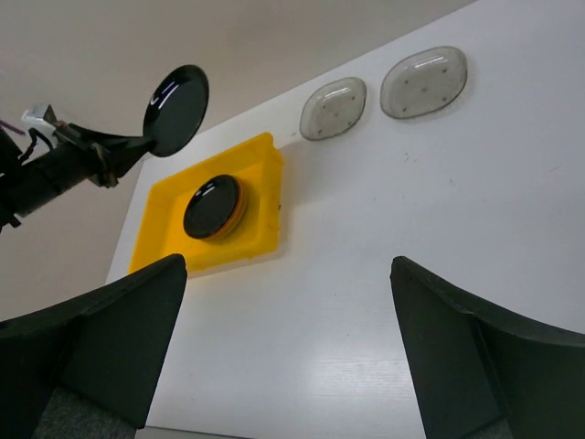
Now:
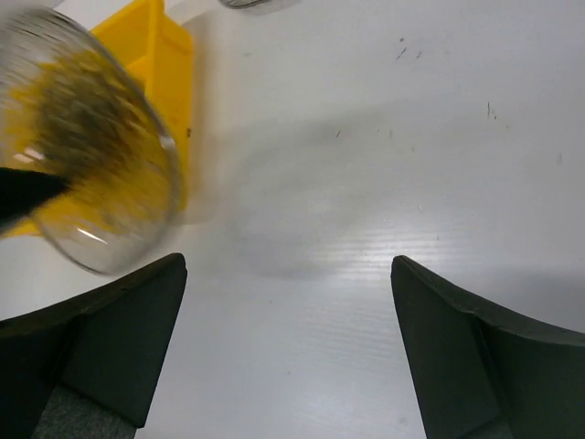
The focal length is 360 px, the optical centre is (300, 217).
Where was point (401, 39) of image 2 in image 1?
[406, 153]
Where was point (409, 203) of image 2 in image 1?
[415, 231]
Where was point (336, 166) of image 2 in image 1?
[374, 217]
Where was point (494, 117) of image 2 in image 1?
[454, 188]
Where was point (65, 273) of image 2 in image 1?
hidden
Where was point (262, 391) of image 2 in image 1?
[329, 352]
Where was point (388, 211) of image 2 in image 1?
[404, 237]
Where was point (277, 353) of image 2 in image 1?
[339, 326]
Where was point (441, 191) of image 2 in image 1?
[431, 224]
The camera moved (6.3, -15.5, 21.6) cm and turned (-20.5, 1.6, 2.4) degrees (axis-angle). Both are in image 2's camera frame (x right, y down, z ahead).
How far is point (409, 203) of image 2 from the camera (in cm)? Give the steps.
In image 1: (415, 231)
Lens distortion: small
Corrected for the turn = (415, 231) rotated by (20.5, -1.6, -2.4) degrees = (408, 94)
Shift in y = 94 - 203 = -109 px
Pixels from centre = 94 - 217 = -123 px
Depth = (focal length * move down - pixels from centre * move ahead) / shift = (360 * (-15.5) - (-123) * 21.6) / (-109) = (-5580 - (-2656.8)) / (-109) = -2923.2 / (-109) = 26.8 cm
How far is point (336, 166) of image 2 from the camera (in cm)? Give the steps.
In image 1: (374, 217)
Lens distortion: small
Corrected for the turn = (374, 217) rotated by (20.5, -1.6, -2.4) degrees = (365, 80)
Shift in y = 80 - 166 = -86 px
Pixels from centre = 80 - 217 = -137 px
Depth = (focal length * move down - pixels from centre * move ahead) / shift = (360 * (-15.5) - (-137) * 21.6) / (-86) = (-5580 - (-2959.2)) / (-86) = -2620.8 / (-86) = 30.5 cm
